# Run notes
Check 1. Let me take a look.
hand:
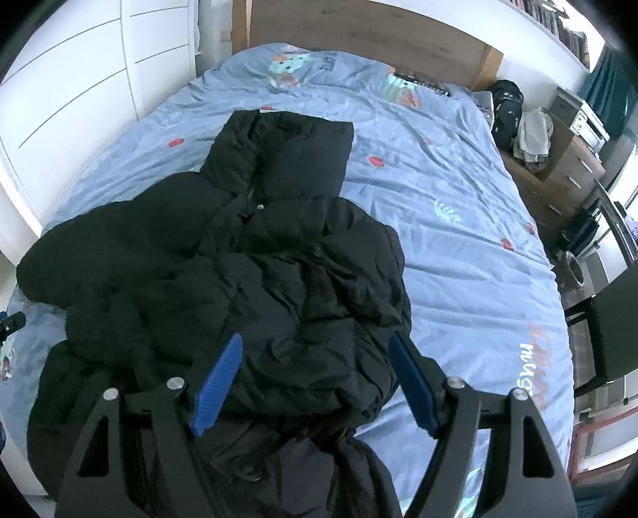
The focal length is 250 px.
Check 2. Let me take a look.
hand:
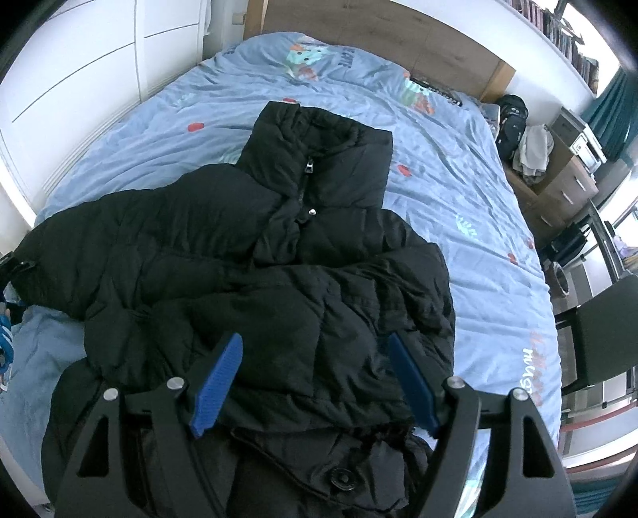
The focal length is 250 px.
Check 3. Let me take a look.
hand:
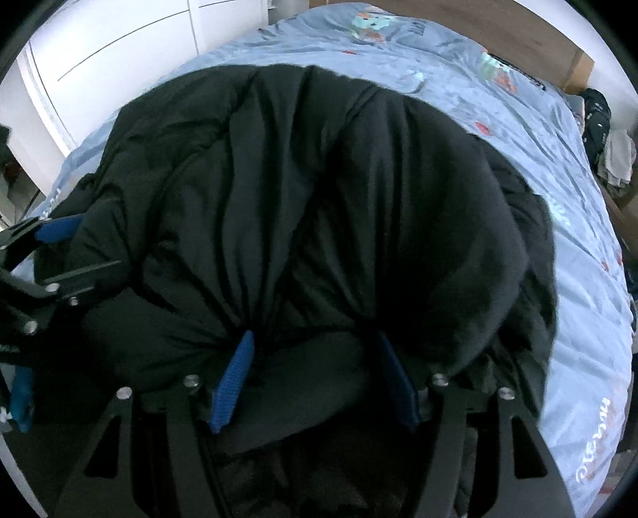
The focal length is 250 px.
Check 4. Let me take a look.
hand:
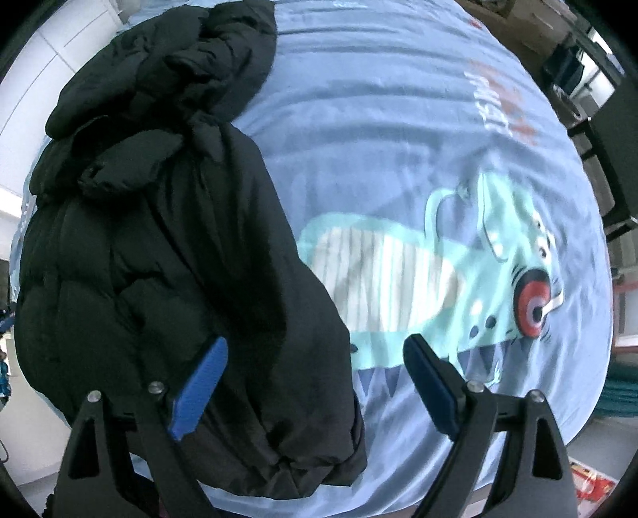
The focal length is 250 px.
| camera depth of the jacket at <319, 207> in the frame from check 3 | 110 millimeters |
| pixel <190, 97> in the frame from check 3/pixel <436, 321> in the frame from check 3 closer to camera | pixel <436, 321> in the frame from check 3 |
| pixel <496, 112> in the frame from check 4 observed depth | 204 millimeters |
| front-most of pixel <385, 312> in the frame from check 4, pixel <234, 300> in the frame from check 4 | pixel <234, 300> in the frame from check 4 |
